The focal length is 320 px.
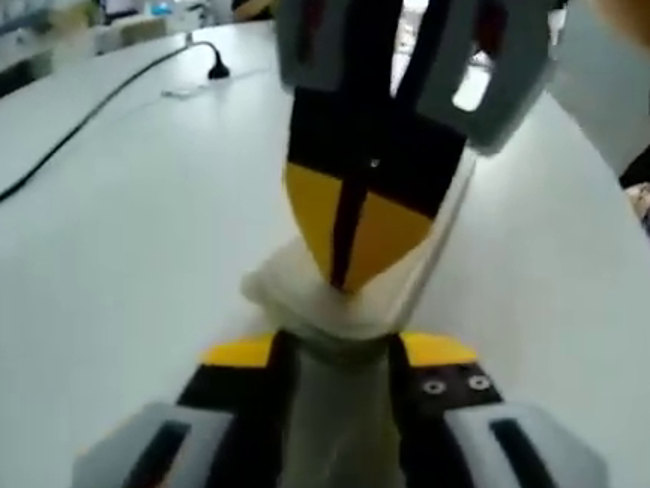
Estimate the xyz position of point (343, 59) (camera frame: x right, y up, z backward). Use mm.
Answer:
(4, 49, -74)

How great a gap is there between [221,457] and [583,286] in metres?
0.217

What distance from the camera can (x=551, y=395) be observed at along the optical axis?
0.107 metres

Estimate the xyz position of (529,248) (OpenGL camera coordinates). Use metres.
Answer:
(0.137, -0.008, -0.181)

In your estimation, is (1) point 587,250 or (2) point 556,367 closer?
(2) point 556,367

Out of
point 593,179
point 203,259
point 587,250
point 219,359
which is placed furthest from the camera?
point 593,179

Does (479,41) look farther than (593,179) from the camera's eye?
No

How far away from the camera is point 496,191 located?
0.229m

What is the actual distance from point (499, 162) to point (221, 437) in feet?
1.025

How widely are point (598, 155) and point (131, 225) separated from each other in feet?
1.948

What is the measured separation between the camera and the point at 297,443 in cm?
9.8

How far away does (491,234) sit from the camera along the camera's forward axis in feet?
0.620

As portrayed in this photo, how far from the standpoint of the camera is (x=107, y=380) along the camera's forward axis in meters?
0.101

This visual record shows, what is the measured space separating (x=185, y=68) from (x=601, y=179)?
26.33 inches

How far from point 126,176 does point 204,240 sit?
4.10 inches

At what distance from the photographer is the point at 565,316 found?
14.0 centimetres

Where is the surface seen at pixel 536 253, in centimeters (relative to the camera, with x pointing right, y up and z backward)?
(14.2, -1.1, -17.8)

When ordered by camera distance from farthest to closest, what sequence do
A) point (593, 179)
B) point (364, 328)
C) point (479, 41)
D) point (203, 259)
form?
point (593, 179)
point (203, 259)
point (364, 328)
point (479, 41)

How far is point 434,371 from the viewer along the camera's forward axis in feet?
0.268

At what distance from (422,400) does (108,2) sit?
11.938 feet

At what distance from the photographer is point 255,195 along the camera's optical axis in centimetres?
20.0

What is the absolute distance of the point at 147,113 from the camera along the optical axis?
0.961ft

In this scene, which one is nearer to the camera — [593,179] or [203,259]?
[203,259]
